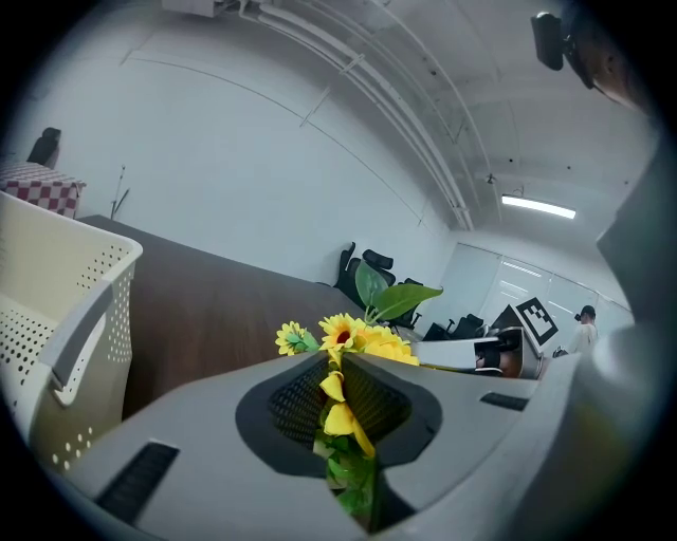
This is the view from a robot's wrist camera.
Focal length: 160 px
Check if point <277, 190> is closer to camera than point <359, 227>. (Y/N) Y
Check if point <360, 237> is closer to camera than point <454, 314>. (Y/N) Y
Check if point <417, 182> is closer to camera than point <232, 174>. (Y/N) N
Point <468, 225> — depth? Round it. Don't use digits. Two hundred seventy-seven centimetres
